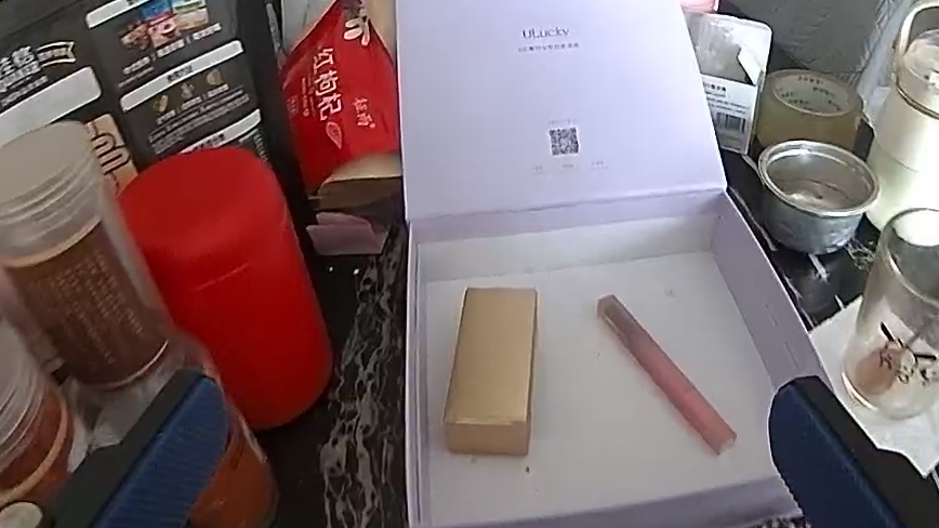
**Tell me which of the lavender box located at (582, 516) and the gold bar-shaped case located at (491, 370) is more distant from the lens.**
The gold bar-shaped case.

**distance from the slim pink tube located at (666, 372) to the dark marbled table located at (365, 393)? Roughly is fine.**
18 centimetres.

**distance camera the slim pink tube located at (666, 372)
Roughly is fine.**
37 centimetres.

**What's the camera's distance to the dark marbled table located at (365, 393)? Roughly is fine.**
39 centimetres.

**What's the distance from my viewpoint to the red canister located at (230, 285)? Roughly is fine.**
31 centimetres.

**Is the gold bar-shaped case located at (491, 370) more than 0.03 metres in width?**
Yes.

